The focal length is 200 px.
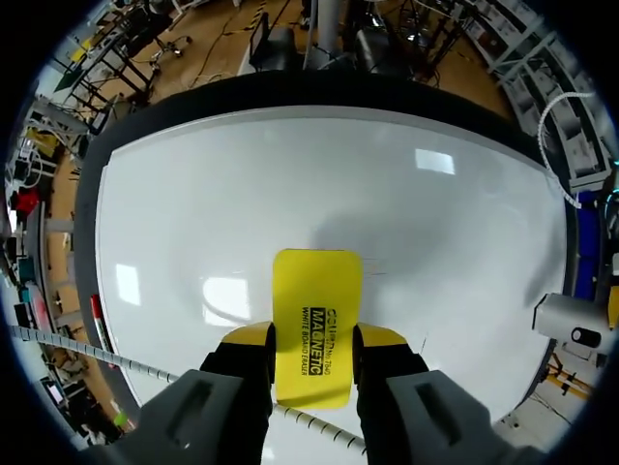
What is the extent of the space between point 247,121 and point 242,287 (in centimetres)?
16.3

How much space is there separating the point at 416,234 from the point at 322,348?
13.3 cm

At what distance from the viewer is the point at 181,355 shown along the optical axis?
0.563ft

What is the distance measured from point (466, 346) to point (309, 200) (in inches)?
9.92

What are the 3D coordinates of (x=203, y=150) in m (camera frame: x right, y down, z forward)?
(-0.115, -0.090, 0.176)

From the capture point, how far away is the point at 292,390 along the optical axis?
3.60 inches

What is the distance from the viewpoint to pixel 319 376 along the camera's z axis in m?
0.092

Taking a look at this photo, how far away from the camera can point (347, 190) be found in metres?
0.174

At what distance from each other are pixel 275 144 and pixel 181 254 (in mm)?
143

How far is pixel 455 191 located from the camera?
0.173m

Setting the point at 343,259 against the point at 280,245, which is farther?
the point at 280,245

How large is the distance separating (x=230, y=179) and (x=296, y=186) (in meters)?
0.064

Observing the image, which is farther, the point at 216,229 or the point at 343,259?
the point at 216,229

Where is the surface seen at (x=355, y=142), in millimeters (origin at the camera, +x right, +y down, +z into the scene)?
(38, -88, 174)

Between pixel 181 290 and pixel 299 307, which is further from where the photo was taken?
pixel 181 290

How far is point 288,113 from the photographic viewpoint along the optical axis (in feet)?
0.574

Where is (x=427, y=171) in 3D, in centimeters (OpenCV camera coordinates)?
(11.3, -6.5, 17.3)

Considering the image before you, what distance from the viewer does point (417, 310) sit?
0.171m

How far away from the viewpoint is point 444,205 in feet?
0.566

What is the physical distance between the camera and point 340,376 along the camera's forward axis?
9.2cm

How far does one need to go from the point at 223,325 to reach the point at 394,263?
17.2 cm
